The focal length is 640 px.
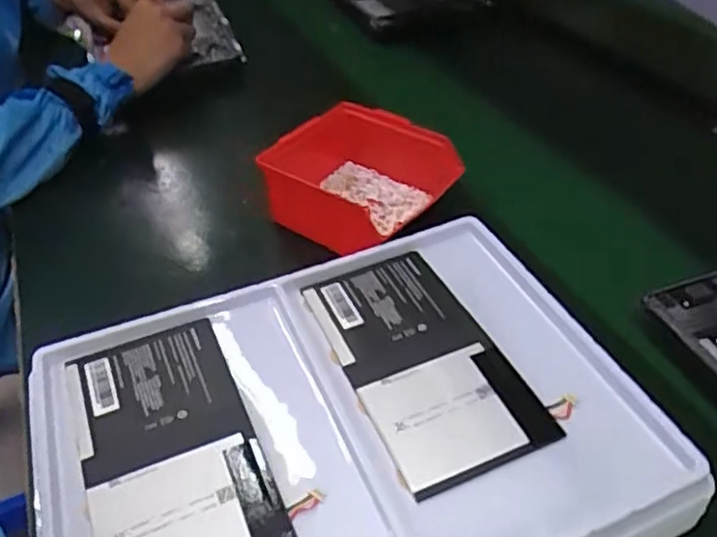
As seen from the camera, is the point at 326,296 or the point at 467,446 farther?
the point at 326,296

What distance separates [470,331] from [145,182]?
39.7 centimetres

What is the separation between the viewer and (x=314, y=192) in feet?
1.630

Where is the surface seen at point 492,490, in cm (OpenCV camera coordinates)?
(6.9, 11.5, 33.1)

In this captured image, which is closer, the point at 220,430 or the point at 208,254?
the point at 220,430

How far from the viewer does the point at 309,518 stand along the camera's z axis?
0.324 m

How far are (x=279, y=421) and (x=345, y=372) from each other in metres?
0.052

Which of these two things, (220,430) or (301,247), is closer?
(220,430)

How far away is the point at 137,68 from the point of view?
0.766 meters

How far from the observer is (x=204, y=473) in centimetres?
34.3

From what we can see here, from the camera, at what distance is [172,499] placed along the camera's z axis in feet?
1.083

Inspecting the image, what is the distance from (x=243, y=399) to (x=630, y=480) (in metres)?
0.214

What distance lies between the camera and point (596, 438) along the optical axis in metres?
0.349

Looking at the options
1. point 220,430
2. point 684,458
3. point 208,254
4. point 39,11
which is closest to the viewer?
point 684,458

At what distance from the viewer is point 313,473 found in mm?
338

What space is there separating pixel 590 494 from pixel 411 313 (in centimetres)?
15.7

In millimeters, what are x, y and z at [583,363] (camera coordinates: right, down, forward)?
(133, 57, 381)

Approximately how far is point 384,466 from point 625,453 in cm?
12.7

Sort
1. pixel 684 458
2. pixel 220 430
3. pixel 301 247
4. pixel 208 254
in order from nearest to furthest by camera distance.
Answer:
pixel 684 458
pixel 220 430
pixel 301 247
pixel 208 254

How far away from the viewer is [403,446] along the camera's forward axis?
0.351 m

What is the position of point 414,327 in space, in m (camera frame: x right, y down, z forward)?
(0.036, 0.039, 0.416)

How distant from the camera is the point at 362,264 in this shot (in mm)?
458

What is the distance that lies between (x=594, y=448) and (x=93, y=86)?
58.5 cm
